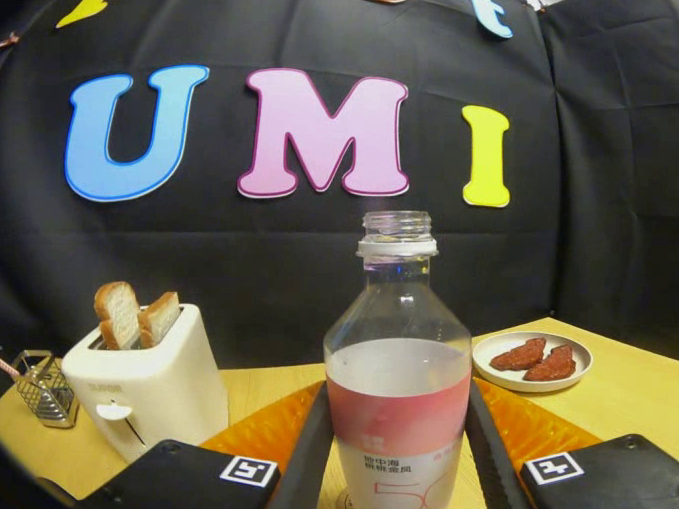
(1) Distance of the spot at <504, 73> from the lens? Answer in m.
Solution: 0.753 metres.
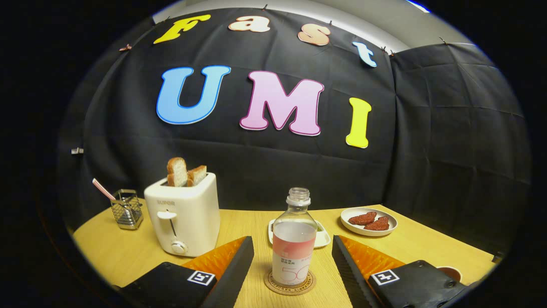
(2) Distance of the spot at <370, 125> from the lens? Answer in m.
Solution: 0.798 metres.
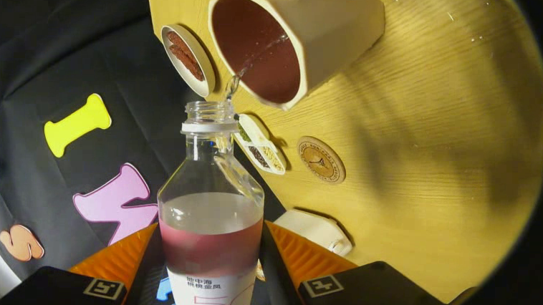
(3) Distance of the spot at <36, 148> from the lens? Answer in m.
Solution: 0.563 metres.
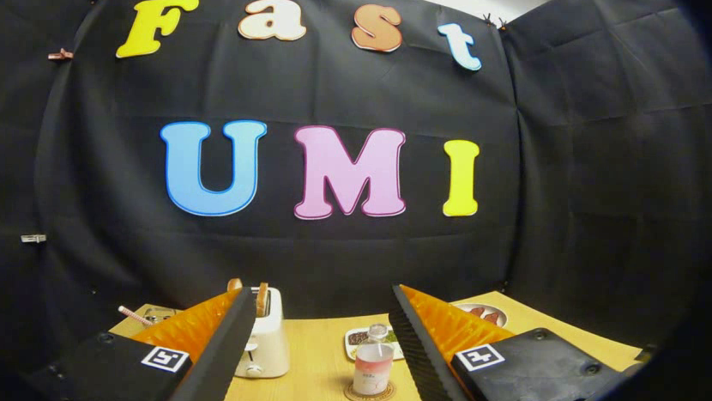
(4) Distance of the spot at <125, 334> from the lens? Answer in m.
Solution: 0.422 metres.
